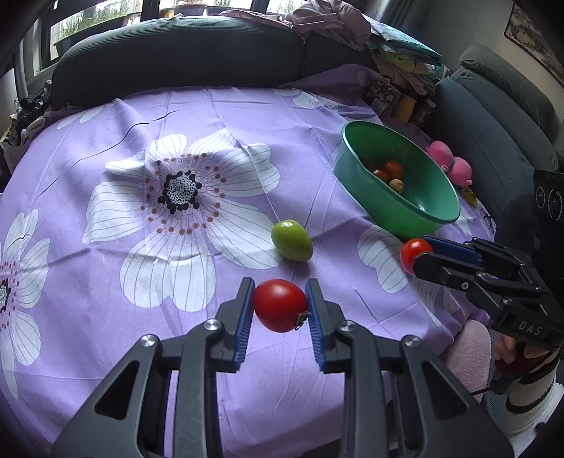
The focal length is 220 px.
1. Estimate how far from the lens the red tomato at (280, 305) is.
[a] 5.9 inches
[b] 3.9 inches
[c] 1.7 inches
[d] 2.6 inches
b
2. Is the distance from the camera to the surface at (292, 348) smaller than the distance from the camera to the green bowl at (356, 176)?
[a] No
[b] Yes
b
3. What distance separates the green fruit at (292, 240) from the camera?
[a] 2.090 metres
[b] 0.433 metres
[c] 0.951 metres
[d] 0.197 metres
d
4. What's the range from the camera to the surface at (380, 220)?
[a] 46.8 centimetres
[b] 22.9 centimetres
b
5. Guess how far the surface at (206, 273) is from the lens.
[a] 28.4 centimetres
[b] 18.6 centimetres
b
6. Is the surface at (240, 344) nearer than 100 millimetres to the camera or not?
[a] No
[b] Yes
b
